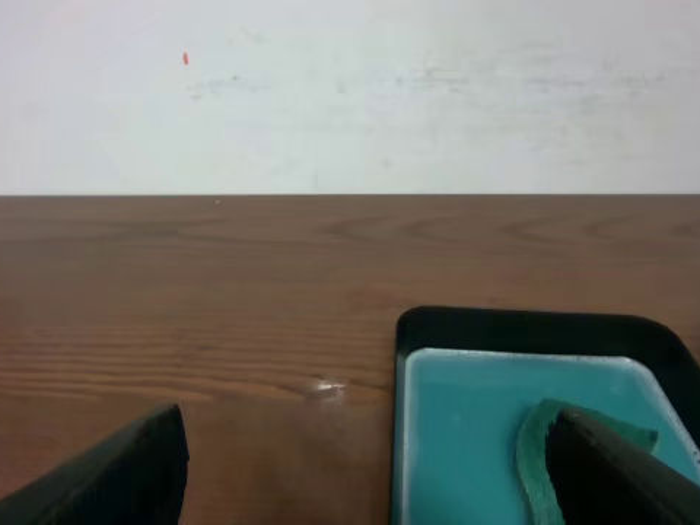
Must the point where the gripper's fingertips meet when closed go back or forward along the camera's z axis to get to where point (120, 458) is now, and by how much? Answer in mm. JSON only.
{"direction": "back", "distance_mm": 23}

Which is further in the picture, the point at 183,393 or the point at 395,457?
the point at 183,393

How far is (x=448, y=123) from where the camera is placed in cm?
55.0

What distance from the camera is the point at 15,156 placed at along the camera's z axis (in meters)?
0.592

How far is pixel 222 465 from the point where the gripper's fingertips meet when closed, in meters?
0.209

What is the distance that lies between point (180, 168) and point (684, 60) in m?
0.600

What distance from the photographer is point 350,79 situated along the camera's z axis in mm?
527

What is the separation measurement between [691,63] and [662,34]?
5.3cm

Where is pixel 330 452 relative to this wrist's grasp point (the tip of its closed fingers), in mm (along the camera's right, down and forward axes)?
(-14, 78, 183)

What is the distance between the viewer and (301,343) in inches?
14.26

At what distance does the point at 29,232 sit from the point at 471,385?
1.634 ft

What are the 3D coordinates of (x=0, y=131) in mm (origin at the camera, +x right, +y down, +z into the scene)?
(-416, -156, 576)

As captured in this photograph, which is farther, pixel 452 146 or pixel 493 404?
pixel 452 146

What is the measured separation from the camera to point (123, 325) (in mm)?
385

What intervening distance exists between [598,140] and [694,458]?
41.0 centimetres

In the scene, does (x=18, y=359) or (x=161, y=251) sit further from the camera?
(x=161, y=251)

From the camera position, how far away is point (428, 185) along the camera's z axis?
592 mm

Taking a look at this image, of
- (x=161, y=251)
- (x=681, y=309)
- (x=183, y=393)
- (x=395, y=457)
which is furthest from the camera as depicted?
(x=161, y=251)

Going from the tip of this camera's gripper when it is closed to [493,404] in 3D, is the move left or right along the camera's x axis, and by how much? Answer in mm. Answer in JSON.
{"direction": "right", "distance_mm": 90}

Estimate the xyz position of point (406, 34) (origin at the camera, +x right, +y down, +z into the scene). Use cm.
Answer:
(6.0, -24.4, 50.3)

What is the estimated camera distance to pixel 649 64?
0.516 metres

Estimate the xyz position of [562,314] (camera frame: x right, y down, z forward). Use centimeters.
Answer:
(14.8, 3.6, 32.4)

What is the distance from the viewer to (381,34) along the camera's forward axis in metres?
0.503

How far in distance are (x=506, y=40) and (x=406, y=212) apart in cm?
21.6

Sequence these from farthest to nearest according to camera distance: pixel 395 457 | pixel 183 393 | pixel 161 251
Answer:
pixel 161 251 → pixel 183 393 → pixel 395 457

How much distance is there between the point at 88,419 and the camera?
1.000ft
